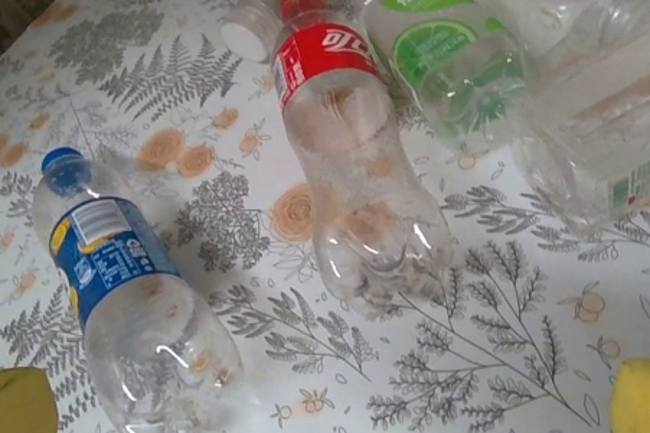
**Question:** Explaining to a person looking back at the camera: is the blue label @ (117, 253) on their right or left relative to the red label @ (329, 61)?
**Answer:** right

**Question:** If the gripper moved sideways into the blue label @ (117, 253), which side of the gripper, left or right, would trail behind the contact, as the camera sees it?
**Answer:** right

